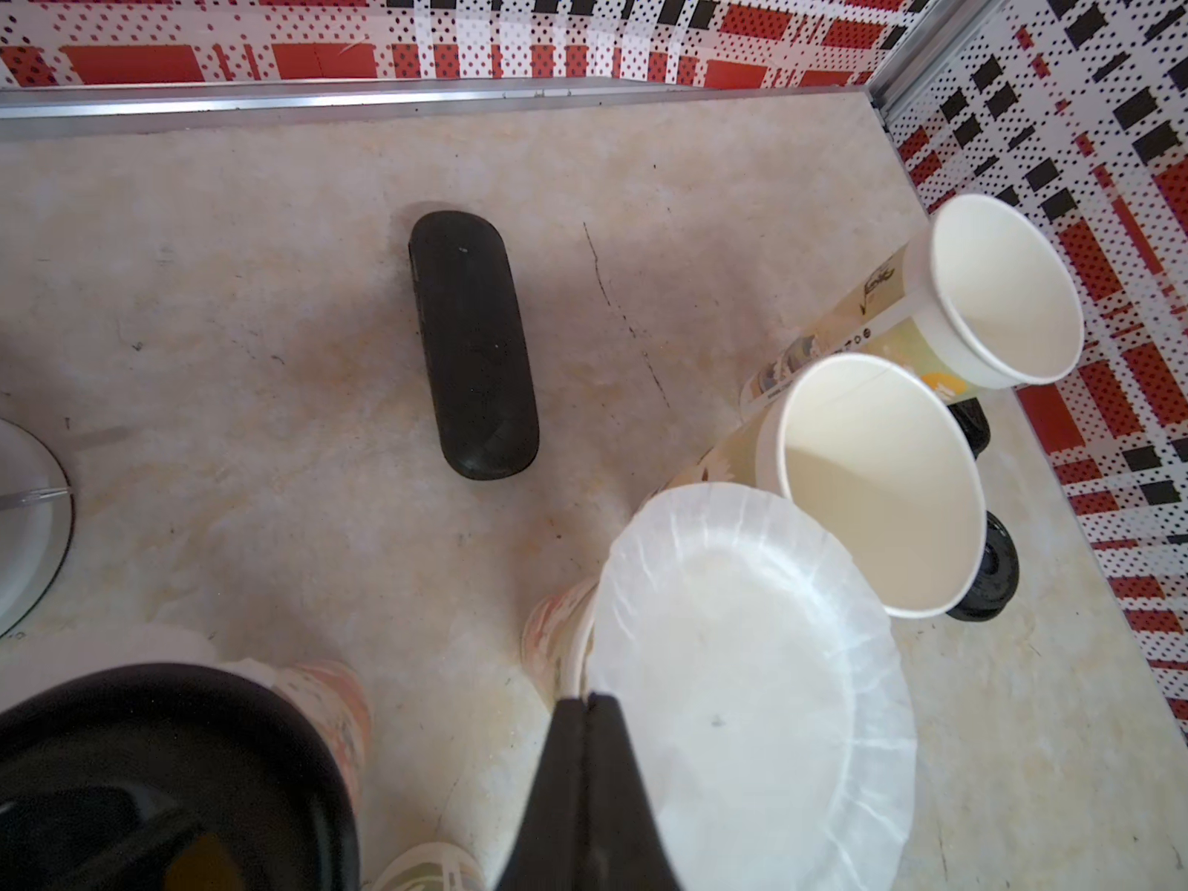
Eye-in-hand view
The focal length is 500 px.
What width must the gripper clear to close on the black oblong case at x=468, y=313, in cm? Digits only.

5.9

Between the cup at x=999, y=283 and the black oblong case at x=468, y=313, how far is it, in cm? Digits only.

27.8

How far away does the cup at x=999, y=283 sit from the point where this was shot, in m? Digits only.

0.249

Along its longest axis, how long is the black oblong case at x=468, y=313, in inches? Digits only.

6.3

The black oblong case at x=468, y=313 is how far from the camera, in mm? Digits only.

296

